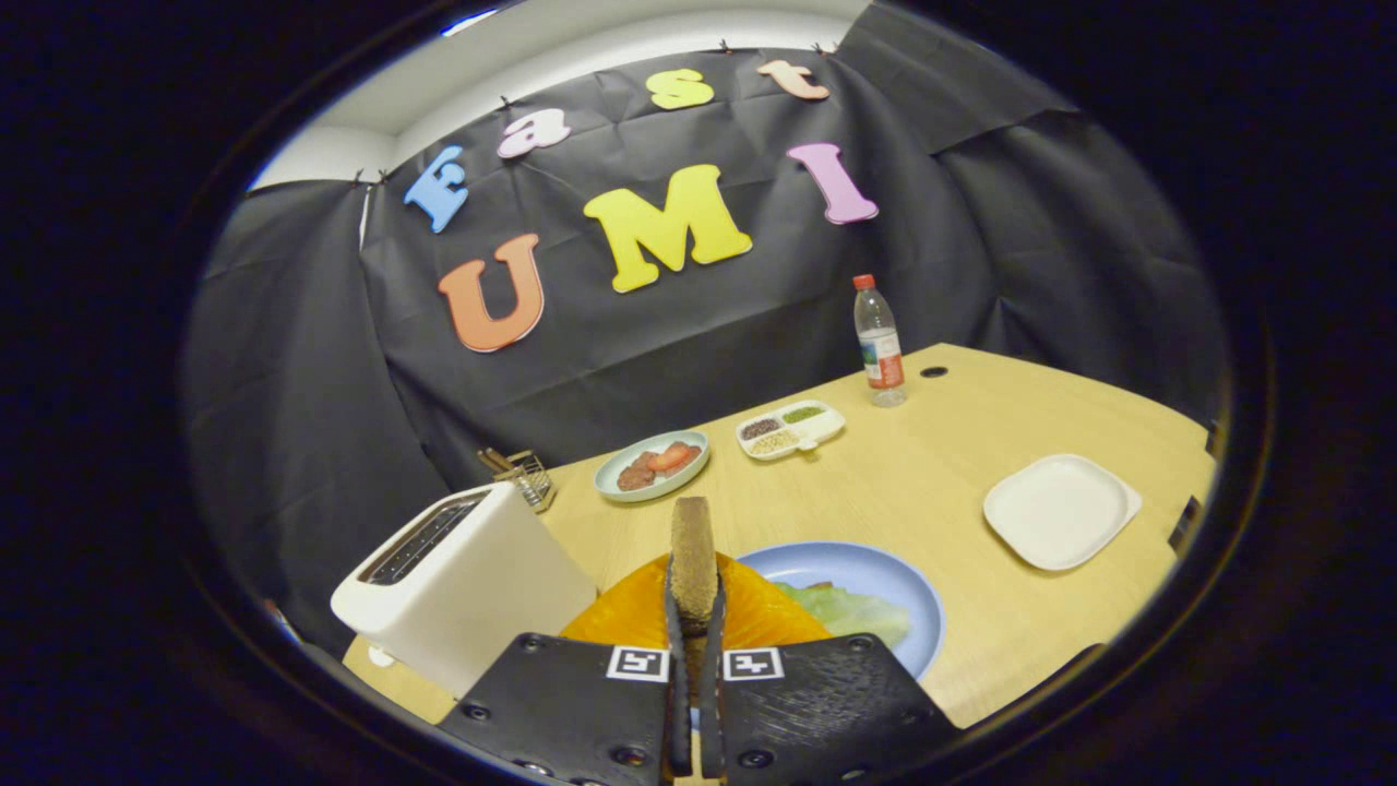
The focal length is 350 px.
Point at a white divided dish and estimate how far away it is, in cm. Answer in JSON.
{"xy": [790, 428], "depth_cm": 55.4}
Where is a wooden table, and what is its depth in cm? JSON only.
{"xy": [960, 437], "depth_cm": 36.2}
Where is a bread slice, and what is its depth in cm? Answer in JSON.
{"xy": [692, 557], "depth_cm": 11.5}
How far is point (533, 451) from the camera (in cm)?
86.7
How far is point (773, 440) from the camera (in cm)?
53.2
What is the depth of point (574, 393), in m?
0.845
